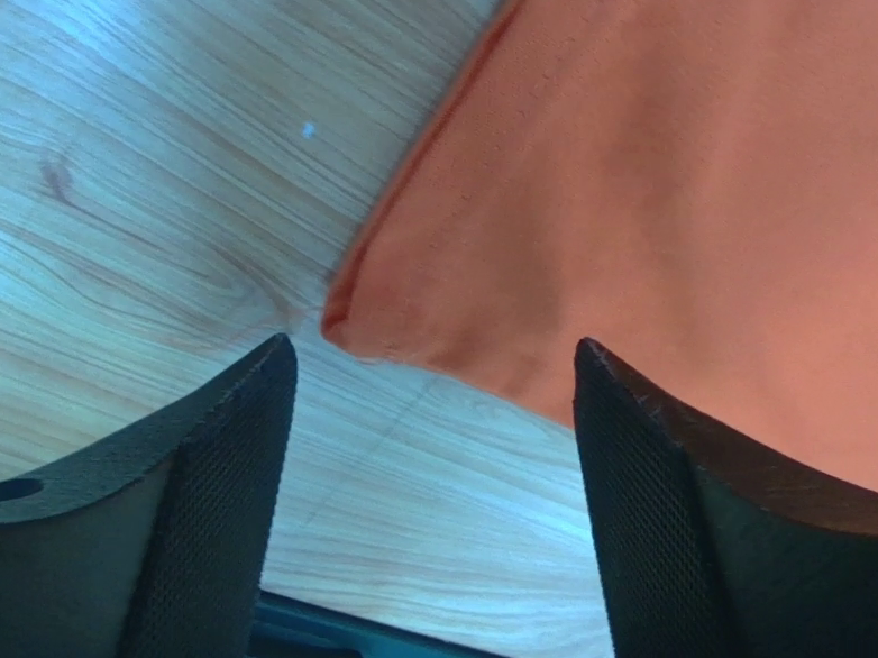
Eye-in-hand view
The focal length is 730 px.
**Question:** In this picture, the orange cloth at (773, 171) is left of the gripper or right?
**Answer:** right

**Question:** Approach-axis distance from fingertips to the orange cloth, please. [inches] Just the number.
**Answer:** 1.3

